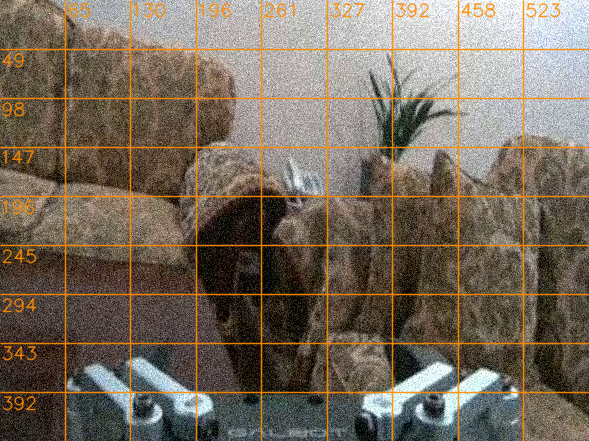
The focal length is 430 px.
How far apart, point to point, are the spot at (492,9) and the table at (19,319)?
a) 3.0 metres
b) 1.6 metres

a)

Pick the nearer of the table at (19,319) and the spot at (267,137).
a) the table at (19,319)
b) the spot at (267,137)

a)

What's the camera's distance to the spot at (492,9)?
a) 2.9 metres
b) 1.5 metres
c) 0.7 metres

a)

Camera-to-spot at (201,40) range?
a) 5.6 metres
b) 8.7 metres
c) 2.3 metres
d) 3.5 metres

c)

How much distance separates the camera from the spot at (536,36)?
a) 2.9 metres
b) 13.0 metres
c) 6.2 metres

a)

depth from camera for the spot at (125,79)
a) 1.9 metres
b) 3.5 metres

a)

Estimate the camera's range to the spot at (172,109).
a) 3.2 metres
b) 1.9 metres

b)

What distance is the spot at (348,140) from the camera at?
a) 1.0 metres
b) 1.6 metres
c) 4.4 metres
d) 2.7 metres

d)

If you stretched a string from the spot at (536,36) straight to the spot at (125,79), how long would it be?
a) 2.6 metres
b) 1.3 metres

a)

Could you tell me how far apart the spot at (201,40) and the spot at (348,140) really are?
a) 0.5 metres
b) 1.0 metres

b)

